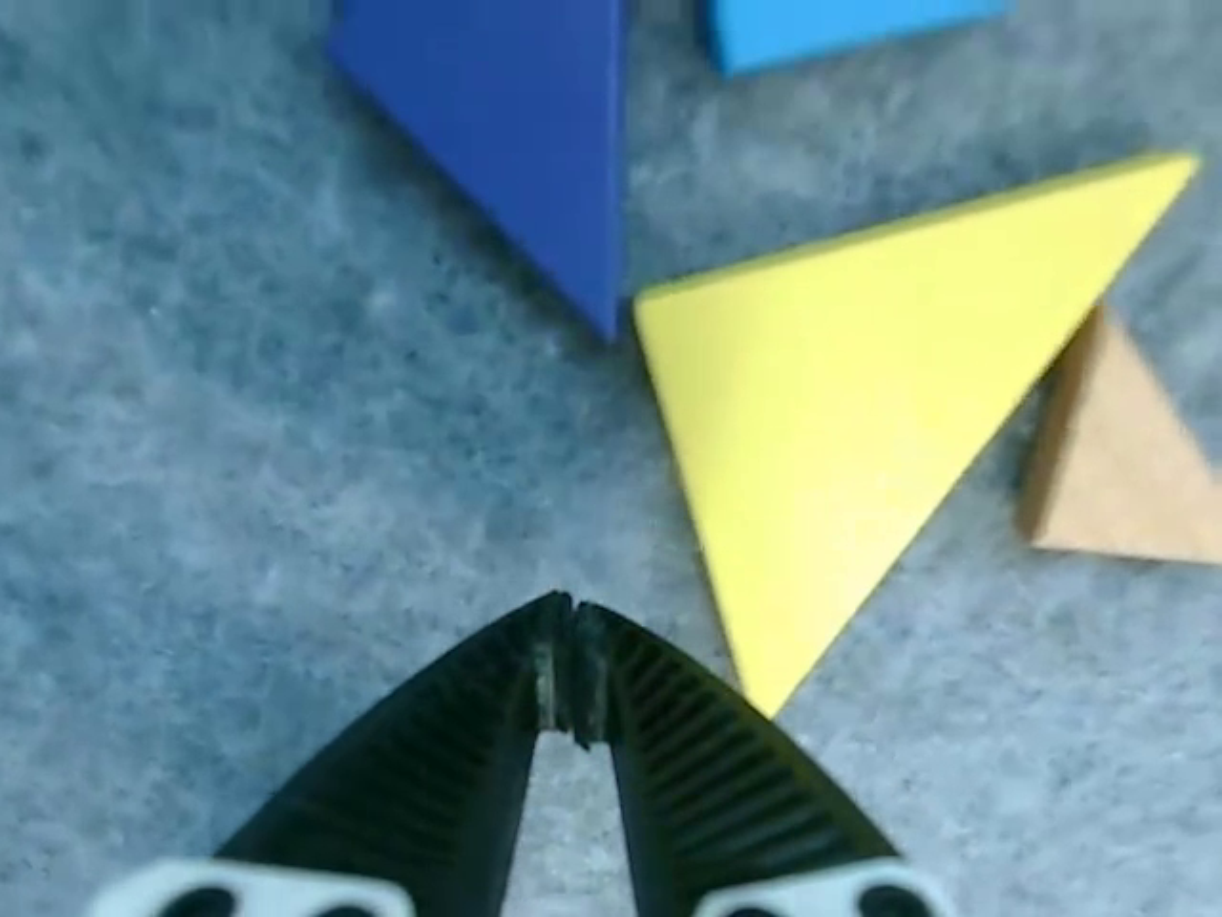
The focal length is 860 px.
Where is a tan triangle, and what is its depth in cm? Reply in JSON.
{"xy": [1117, 461], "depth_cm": 11.4}
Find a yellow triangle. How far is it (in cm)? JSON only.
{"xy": [860, 392], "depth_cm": 11.3}
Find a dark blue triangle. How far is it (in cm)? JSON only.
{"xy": [506, 115], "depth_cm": 10.1}
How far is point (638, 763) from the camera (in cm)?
9.5
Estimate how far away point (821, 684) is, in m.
0.14
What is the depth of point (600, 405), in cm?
12.3
